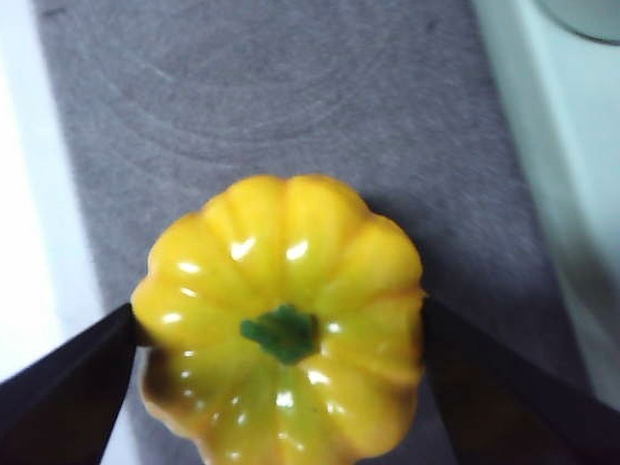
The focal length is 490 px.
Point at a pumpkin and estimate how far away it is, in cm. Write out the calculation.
Position in the image: (280, 256)
Edges: (137, 319), (421, 319)
Span in pixels = 421 − 137 = 284 px
Actual span ≈ 6.3 cm
Distance from the camera = focal length × actual span ÷ span in pixels = 490 × 6.3 ÷ 284 = 10.9 cm
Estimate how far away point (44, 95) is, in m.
0.192
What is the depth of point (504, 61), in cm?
13.7
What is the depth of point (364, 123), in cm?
18.0
